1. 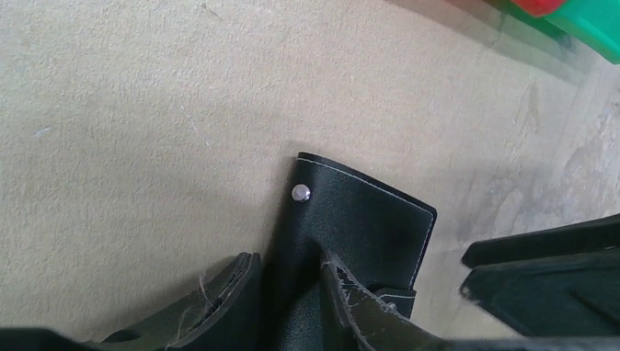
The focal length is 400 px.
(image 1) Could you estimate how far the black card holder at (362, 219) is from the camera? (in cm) Approximately 16.5 centimetres.
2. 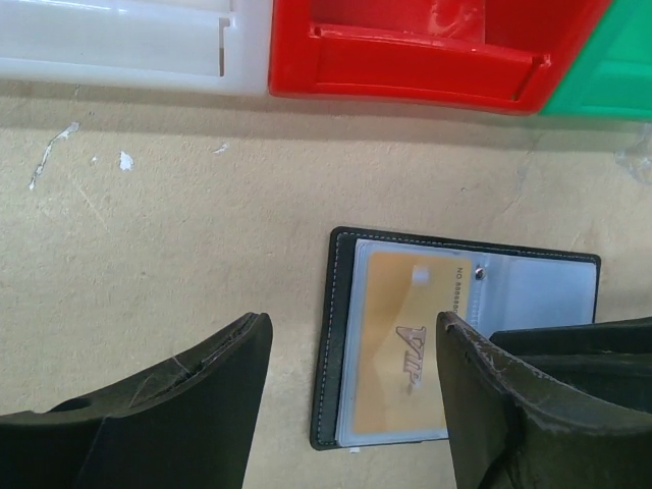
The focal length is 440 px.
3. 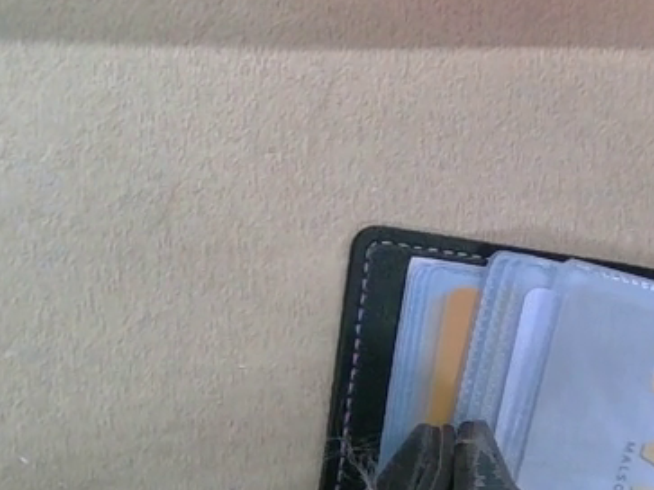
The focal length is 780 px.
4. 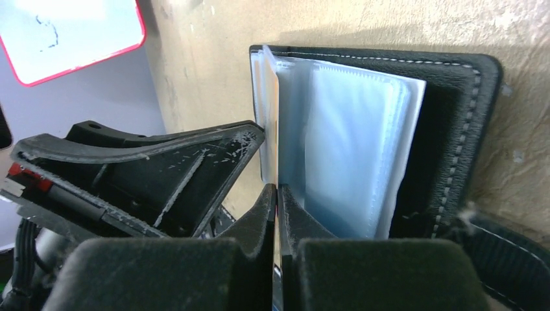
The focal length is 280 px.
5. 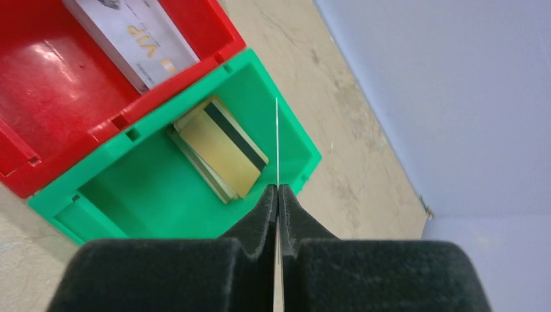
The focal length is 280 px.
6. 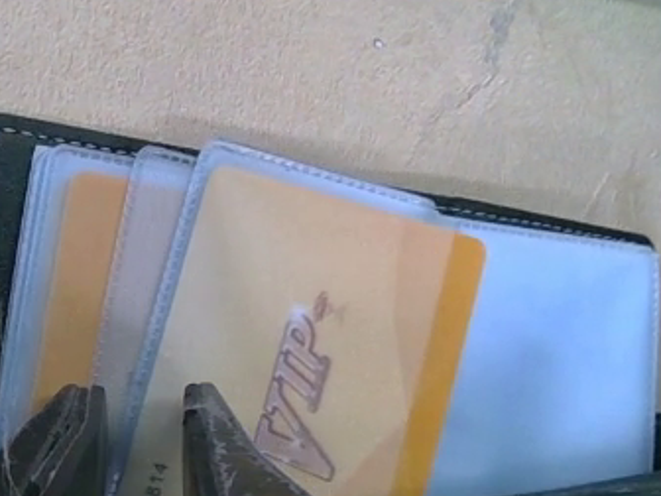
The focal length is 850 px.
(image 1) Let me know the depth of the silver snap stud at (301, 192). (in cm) The silver snap stud at (301, 192) sits about 15.3 centimetres away.
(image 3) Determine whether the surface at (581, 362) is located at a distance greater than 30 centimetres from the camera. No
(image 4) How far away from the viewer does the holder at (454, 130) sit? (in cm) Close to 8.5 centimetres.
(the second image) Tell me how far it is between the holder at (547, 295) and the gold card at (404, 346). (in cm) The distance is about 8.2 centimetres.
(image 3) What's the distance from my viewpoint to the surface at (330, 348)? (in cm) It's 15.4 centimetres away.
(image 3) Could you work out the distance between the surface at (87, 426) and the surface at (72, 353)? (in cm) I'd say 1.4 centimetres.
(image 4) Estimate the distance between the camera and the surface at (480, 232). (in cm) 8.7 centimetres, roughly.
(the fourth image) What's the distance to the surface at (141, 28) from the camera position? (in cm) The depth is 43.4 centimetres.
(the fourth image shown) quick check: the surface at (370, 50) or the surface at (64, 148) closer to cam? The surface at (370, 50) is closer to the camera.
